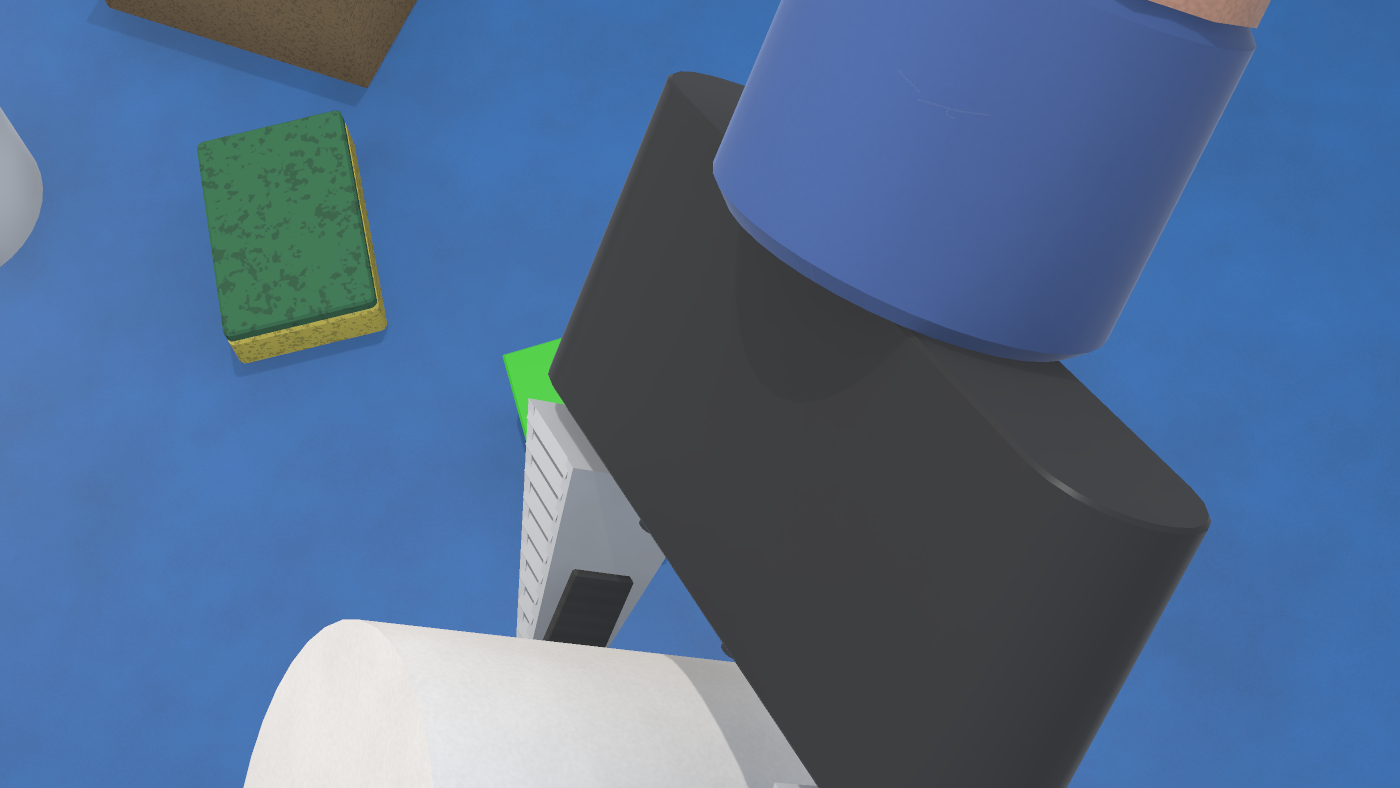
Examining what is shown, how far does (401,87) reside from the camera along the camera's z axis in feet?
2.937

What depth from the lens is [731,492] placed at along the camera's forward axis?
333mm

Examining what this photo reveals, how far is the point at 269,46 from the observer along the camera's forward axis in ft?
2.946

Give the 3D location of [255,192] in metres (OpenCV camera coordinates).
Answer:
(-0.169, -0.077, 0.849)

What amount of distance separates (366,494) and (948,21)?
55.8cm

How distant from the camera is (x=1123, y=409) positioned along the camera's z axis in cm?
80.3

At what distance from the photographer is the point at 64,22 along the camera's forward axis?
0.925 m

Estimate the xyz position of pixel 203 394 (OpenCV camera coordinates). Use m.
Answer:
(-0.187, 0.000, 0.840)

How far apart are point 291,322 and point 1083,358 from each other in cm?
29.2

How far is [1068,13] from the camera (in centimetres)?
28.2

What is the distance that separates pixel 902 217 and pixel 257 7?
2.053 ft

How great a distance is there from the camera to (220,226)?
0.844m

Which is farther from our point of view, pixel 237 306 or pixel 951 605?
pixel 237 306

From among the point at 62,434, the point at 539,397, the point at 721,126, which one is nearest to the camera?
the point at 721,126

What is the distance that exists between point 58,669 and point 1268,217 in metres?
0.473

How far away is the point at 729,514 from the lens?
1.090 ft

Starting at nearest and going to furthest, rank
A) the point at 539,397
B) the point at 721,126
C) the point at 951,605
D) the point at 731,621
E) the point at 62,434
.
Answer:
the point at 951,605 → the point at 731,621 → the point at 721,126 → the point at 539,397 → the point at 62,434

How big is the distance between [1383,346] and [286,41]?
43.8 centimetres

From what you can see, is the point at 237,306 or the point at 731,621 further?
the point at 237,306

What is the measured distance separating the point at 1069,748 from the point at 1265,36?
63.6 cm

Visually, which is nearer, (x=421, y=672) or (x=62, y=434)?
(x=421, y=672)

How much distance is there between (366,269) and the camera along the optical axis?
32.65 inches

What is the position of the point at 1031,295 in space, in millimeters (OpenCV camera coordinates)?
(44, -13, 299)
